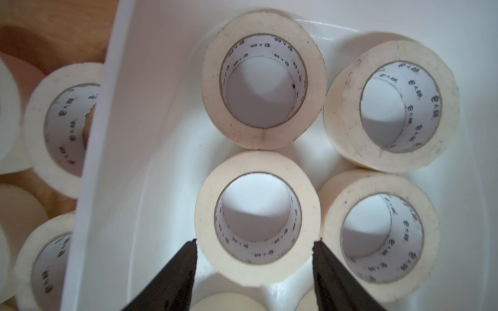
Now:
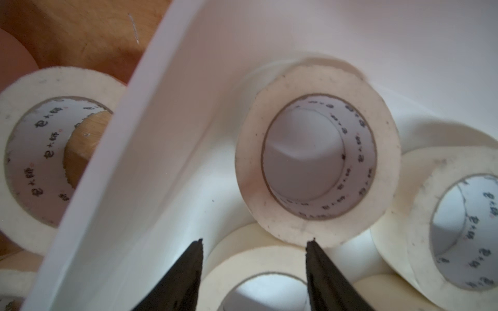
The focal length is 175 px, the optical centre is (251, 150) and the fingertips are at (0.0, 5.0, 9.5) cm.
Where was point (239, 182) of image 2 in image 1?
[209, 114]
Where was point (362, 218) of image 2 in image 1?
[305, 118]
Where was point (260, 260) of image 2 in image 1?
[237, 165]
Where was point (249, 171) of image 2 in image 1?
[214, 104]
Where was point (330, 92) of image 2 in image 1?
[259, 31]
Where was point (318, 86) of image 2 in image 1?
[249, 29]
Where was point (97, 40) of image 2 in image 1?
[86, 48]
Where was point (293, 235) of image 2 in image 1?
[257, 142]
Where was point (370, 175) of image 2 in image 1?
[305, 85]
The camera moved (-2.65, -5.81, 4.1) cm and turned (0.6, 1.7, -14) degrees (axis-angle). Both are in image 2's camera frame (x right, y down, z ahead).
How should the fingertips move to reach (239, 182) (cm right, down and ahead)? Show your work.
Match in image 1: (209, 114)
Lens distortion: small
Without the rotation = (209, 114) rotated by (-0.6, -1.7, 14) degrees = (213, 106)
Shift in y = 106 - 182 = -76 px
Pixels from centre = 106 - 150 = -44 px
Depth = (focal length * move down - pixels from centre * move ahead) / shift = (175 * (-5.81) - (-44) * 4.1) / (-76) = (-1016.75 - (-180.4)) / (-76) = -836.35 / (-76) = 11.0 cm
Right of the camera = (x - centre x) * depth / focal length = (239 - 251) * 11.0 / 175 = -0.8 cm
Down from the camera = (y - centre y) * depth / focal length = (182 - 150) * 11.0 / 175 = 2.0 cm
Offset = (right, down, depth) - fingertips = (-0.8, 2.0, 11.0) - (0.0, 5.0, 9.5) = (-0.8, -3.0, 1.5) cm
If I closed now, would that point be between the fingertips? no
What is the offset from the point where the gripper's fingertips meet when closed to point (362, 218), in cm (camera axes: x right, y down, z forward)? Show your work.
Match in image 1: (305, 118)
Lens distortion: small
Without the rotation = (305, 118) rotated by (-0.6, -1.7, 14) degrees = (305, 133)
Shift in y = 133 - 218 = -85 px
Pixels from centre = 133 - 150 = -17 px
Depth = (focal length * move down - pixels from centre * move ahead) / shift = (175 * (-5.81) - (-17) * 4.1) / (-85) = (-1016.75 - (-69.7)) / (-85) = -947.05 / (-85) = 11.1 cm
Right of the camera ~ 7.0 cm
Down from the camera ~ 4.1 cm
Offset = (right, down, depth) - fingertips = (7.0, 4.1, 11.1) - (0.0, 5.0, 9.5) = (7.0, -0.9, 1.6) cm
If I closed now, would that point be between the fingertips? no
